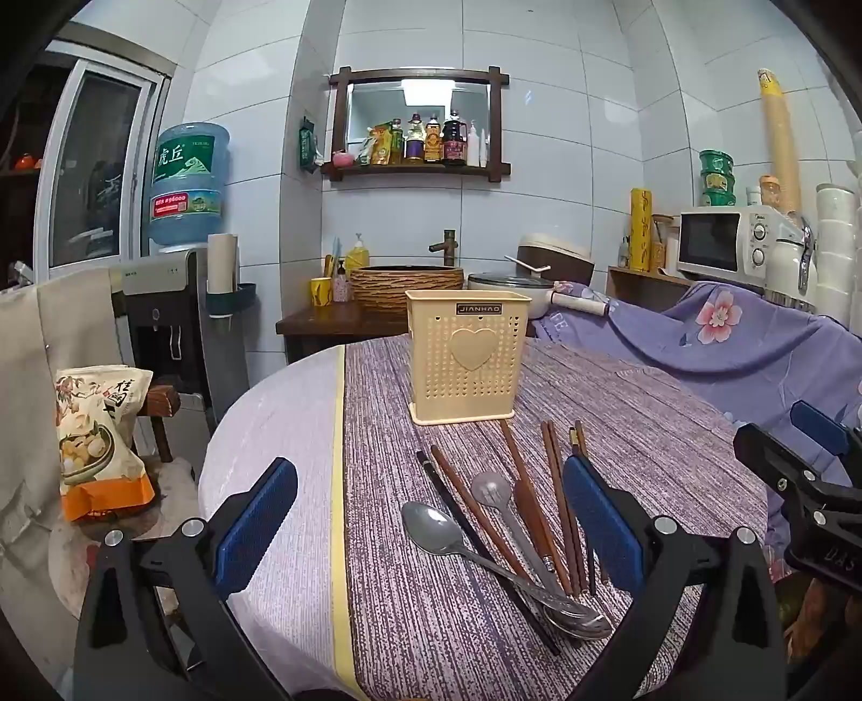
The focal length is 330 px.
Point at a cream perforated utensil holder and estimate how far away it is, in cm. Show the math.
Position in the image: (468, 334)
Endpoints: (411, 357), (521, 355)
Span in the image = sqrt((521 - 411)**2 + (357 - 355)**2) = 110 px
Physical span ~ 13.1 cm
Distance from the camera = focal length * physical span / span in the image = 330 * 13.1 / 110 = 39.3 cm
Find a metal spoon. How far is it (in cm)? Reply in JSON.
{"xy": [429, 527], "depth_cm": 22.0}
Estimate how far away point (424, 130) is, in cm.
108.2
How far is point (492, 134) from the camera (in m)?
1.115
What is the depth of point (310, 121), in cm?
94.7
